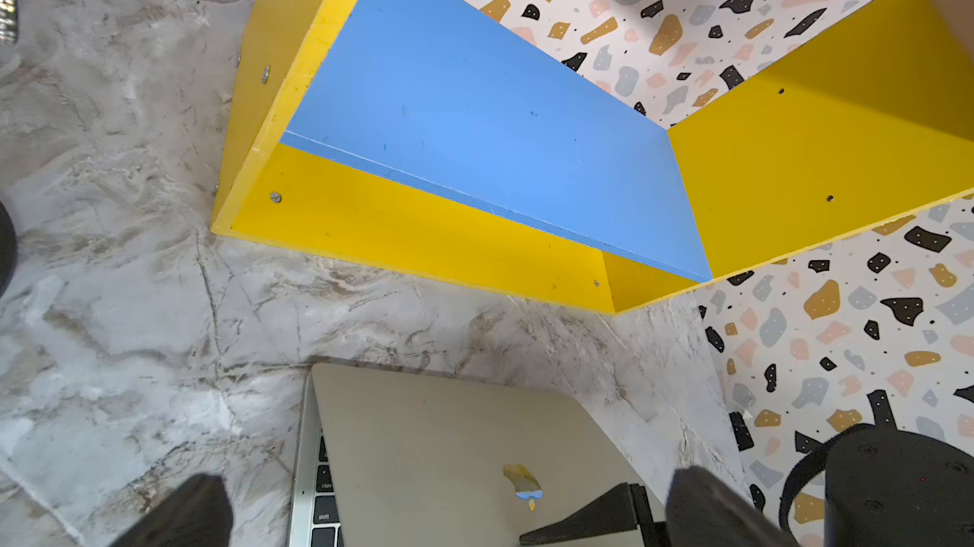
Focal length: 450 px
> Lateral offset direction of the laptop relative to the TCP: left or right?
left
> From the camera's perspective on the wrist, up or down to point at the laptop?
down
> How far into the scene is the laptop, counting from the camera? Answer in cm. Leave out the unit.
27.5
